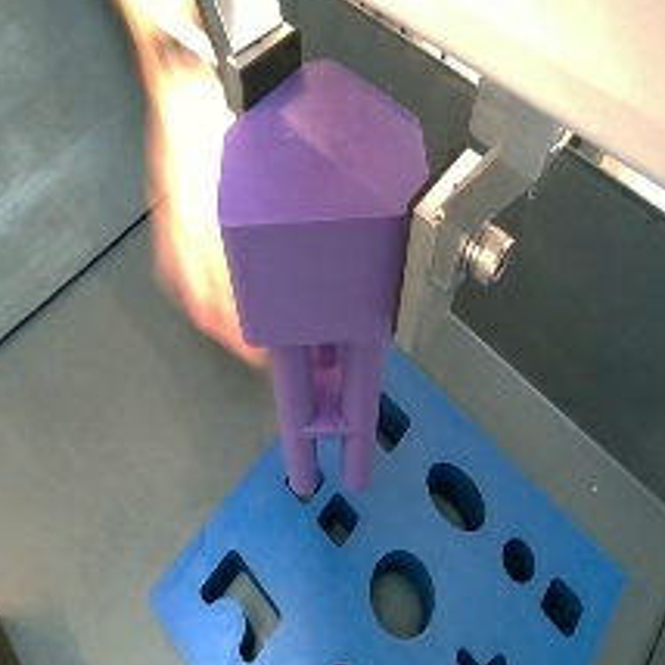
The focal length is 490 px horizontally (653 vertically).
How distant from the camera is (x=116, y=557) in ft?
1.214

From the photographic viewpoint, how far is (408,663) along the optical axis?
0.989 ft

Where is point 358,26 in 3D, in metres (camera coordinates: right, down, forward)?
(0.022, -0.197, 0.419)

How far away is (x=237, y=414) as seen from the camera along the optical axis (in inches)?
16.69

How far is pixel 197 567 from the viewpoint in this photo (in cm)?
32.1

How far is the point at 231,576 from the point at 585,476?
29.5 centimetres

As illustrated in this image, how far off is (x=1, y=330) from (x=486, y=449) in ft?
1.445

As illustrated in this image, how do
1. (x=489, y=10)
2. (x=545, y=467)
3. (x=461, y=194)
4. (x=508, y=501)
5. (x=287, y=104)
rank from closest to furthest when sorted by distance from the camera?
(x=489, y=10)
(x=461, y=194)
(x=287, y=104)
(x=508, y=501)
(x=545, y=467)

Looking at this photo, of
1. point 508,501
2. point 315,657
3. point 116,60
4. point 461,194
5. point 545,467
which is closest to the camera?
point 461,194

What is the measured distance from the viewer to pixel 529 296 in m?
0.408

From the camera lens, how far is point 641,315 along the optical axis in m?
0.350

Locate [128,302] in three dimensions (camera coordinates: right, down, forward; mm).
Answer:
(-201, -22, 472)

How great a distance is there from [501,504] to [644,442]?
137 mm

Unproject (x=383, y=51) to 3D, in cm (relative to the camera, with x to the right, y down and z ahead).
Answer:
(4.3, -17.8, 41.3)

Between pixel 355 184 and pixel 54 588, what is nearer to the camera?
pixel 355 184

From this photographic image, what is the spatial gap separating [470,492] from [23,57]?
44.2 centimetres

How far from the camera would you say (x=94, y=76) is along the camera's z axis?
0.443 metres

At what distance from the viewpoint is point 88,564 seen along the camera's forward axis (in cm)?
36.7

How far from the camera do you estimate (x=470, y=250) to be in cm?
11.0

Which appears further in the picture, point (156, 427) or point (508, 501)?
point (156, 427)

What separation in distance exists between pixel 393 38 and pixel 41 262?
1.172 ft

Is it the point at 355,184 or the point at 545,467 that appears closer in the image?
the point at 355,184

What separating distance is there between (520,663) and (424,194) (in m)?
0.282
